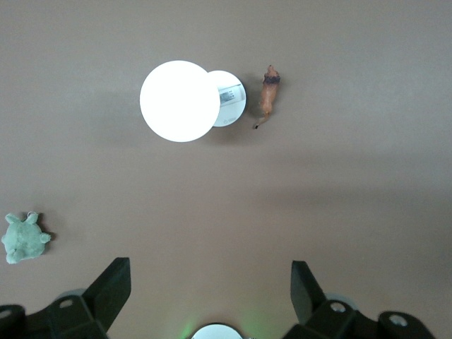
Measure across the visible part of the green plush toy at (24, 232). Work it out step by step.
Actual size ≈ 9.9 cm
Endpoints: (21, 219), (31, 258)
Apparent size = √((31 − 21)² + (258 − 219)²) = 40 px
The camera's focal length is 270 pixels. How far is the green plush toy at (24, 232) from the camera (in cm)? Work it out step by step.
Depth = focal length × actual size ÷ apparent size = 270 × 9.9 ÷ 40 = 66.8 cm
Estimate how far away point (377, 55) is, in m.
0.602
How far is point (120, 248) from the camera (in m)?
0.691
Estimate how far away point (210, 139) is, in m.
0.639
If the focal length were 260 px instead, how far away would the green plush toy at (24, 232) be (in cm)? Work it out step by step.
Depth = focal length × actual size ÷ apparent size = 260 × 9.9 ÷ 40 = 64.3 cm
